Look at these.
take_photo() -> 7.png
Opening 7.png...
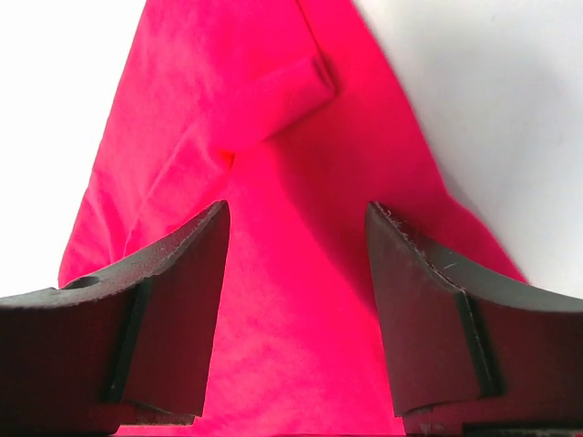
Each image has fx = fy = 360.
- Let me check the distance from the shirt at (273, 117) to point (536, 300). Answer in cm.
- 11.6 cm
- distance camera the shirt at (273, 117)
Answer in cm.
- 14.9 cm
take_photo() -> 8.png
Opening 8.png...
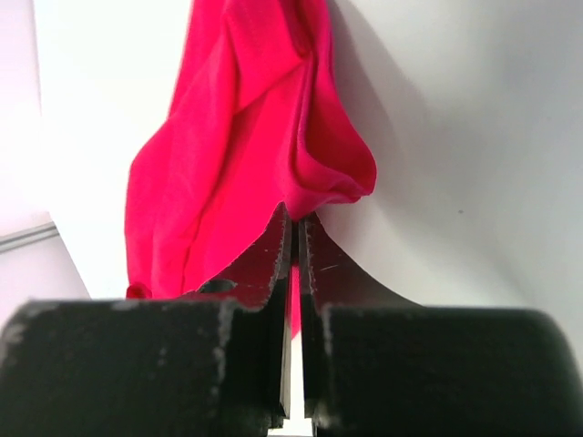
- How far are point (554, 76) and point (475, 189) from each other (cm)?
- 5.2 cm
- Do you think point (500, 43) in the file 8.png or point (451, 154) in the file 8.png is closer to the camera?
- point (500, 43) in the file 8.png
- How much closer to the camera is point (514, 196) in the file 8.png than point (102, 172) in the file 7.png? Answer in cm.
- 14.3 cm
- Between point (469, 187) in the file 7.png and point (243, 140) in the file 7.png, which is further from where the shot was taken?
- point (243, 140) in the file 7.png
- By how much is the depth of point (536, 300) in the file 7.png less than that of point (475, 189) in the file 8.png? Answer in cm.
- 9.3 cm
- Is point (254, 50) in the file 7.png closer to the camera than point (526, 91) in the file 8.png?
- no
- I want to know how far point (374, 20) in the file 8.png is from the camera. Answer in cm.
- 16.9 cm
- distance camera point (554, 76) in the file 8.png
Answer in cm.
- 12.6 cm
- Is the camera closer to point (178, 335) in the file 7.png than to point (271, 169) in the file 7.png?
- yes
